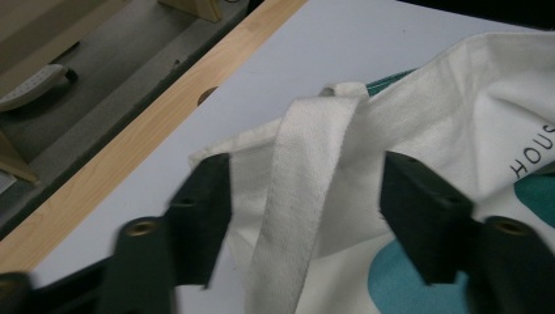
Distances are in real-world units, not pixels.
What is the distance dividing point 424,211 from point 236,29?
0.459 metres

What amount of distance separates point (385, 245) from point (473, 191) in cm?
8.1

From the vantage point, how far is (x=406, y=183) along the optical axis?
0.276 ft

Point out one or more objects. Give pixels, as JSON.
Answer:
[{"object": "cream handle strap", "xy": [308, 190]}]

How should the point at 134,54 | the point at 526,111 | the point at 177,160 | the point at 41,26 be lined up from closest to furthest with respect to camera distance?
the point at 526,111 → the point at 177,160 → the point at 41,26 → the point at 134,54

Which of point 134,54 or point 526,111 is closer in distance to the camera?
point 526,111

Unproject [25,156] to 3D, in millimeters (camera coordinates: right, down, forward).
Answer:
(-1157, 1, 1296)

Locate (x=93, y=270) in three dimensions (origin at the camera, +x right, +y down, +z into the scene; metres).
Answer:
(-0.040, 0.025, 0.062)

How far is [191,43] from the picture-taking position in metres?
1.451

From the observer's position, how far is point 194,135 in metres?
0.339

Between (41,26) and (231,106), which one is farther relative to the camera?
(41,26)

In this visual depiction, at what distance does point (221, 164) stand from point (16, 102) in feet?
5.969

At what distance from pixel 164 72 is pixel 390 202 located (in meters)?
1.477

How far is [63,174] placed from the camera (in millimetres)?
1185

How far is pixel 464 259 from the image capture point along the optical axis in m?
0.071

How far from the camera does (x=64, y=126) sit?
4.405ft

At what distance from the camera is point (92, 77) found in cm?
149.2

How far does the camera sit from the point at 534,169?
21.3 centimetres
